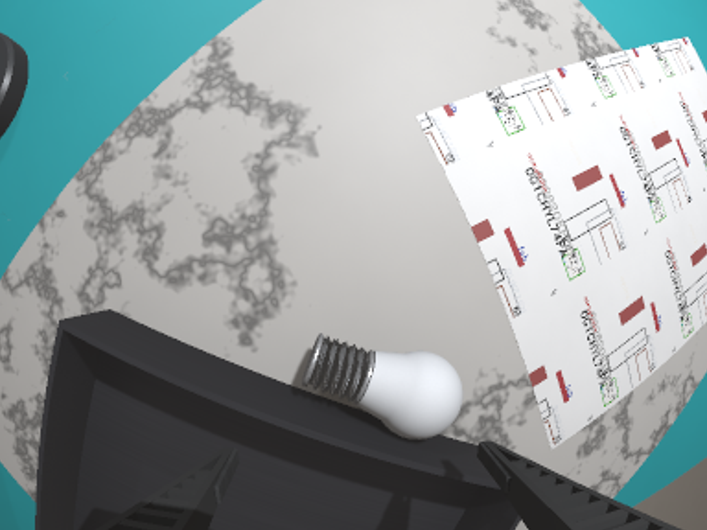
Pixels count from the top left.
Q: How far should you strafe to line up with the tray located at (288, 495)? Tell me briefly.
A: My estimate is 3.4 centimeters to the left.
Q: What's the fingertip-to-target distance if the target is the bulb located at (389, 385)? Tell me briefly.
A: Approximately 3.6 centimeters.
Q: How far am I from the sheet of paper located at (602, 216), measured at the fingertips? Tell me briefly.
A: About 19.5 centimeters straight-line.
